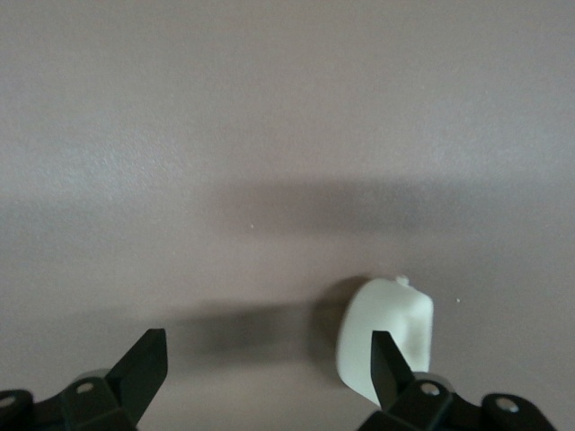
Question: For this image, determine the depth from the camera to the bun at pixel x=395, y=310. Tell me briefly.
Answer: Depth: 17.9 centimetres.

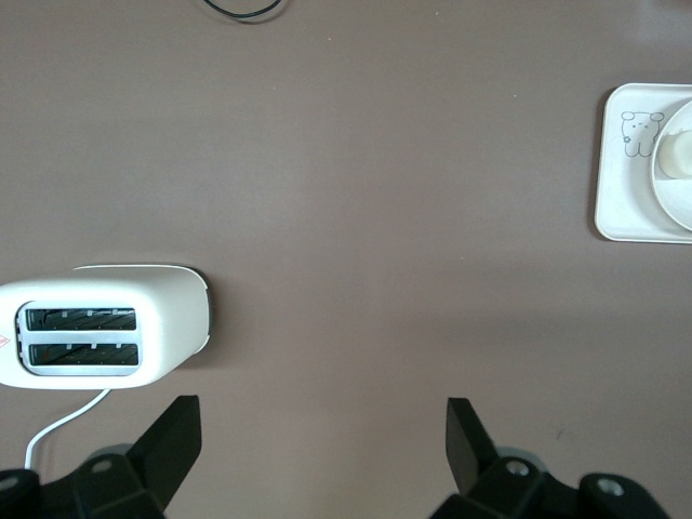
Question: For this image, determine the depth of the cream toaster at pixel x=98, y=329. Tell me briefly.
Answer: Depth: 45.4 centimetres.

